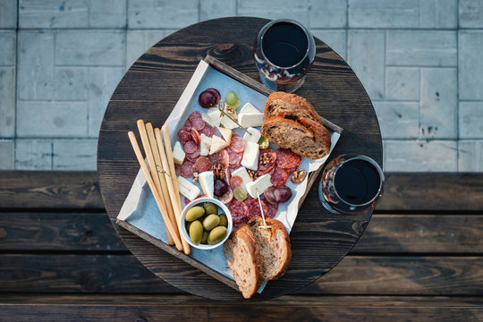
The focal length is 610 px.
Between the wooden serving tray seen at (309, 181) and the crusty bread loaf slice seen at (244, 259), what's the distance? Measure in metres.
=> 0.176 metres
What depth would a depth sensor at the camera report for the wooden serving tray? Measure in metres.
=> 1.057 metres
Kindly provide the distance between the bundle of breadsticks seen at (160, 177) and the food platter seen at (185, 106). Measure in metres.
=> 0.129 metres
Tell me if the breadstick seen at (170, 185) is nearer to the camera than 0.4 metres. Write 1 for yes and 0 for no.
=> 0
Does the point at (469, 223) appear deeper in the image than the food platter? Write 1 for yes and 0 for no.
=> 1
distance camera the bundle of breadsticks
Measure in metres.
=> 1.040 metres
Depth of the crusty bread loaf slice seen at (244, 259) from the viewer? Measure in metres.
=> 1.020 metres
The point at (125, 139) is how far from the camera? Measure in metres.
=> 1.081 metres
